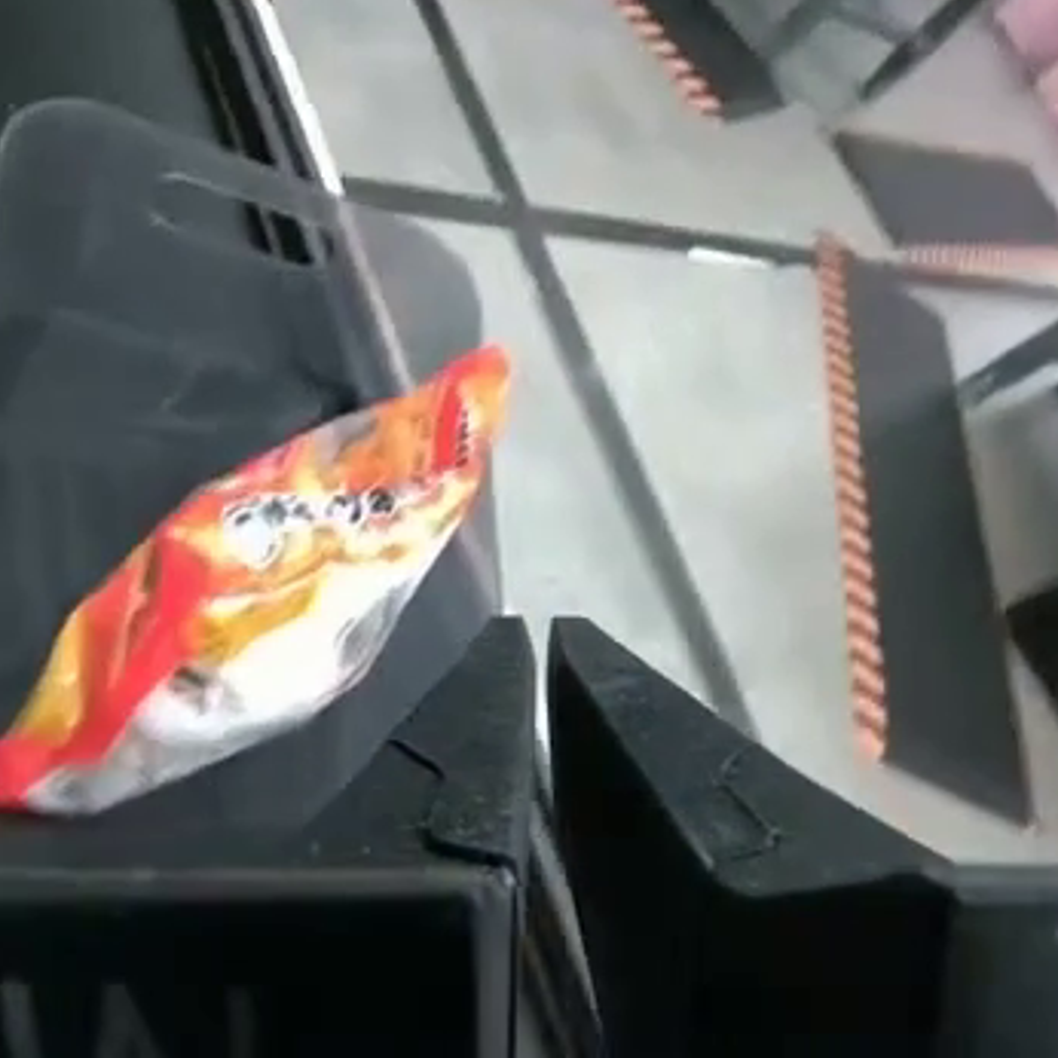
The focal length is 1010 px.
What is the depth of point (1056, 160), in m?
3.948
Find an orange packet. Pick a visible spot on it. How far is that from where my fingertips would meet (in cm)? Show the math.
Where the fingertips would meet: pixel (556, 675), depth ≈ 10.9 cm
Orange packet: pixel (218, 640), depth ≈ 21.6 cm
Forward = object depth - fingertip depth = 21.6 - 10.9 = 10.7 cm
Right of the fingertips ≈ -6.2 cm
Down from the fingertips ≈ 1.1 cm
Total distance = √(forward² + right² + down²) = √(10.7² + (-6.2)² + 1.1²) = 12.4 cm
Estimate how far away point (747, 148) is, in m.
2.577
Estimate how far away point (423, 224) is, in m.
1.769
